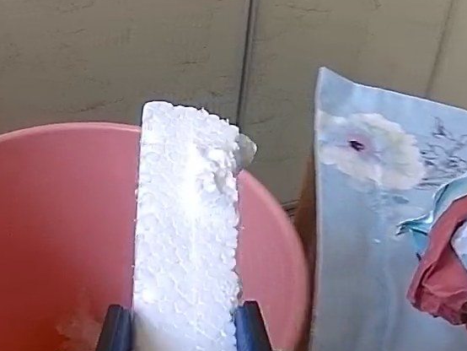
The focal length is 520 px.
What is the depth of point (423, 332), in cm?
22.4
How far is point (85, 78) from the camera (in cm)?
63.3
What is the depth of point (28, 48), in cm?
57.9
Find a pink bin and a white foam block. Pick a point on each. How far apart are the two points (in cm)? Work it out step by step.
Pink bin: pixel (8, 243), depth ≈ 33.4 cm
White foam block: pixel (186, 285), depth ≈ 12.8 cm
Difference across the image ≈ 12.0 cm
Depth difference = 33.4 − 12.8 = 20.6 cm
Total distance = √(difference across the image² + depth difference²) = √(12.0² + 20.6²) = 23.8 cm
